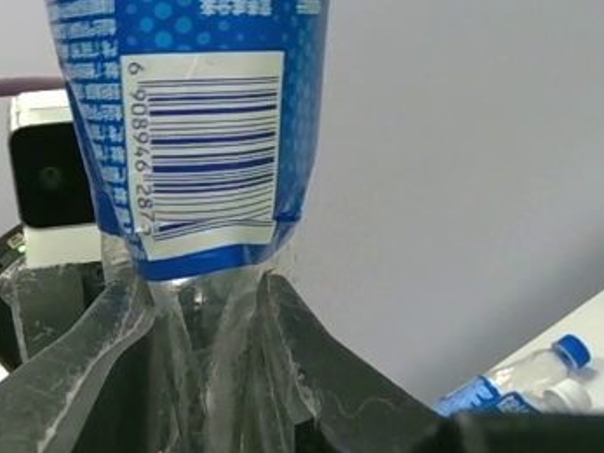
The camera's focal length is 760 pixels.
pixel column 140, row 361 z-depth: 9.6 centimetres
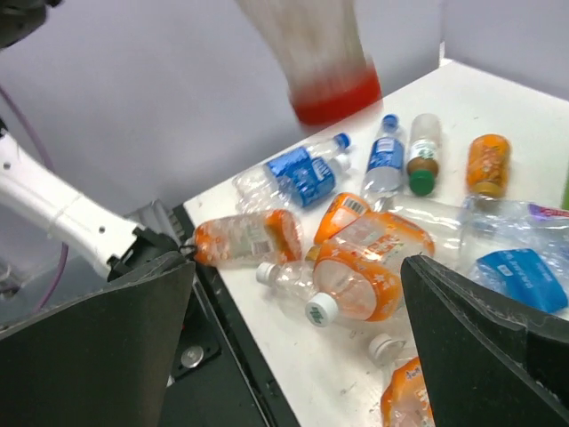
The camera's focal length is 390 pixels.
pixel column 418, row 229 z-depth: 47.1 centimetres
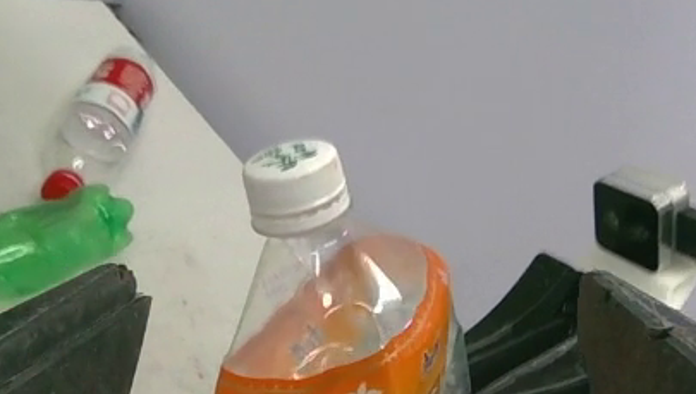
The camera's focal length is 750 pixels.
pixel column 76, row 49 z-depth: 82.7 centimetres
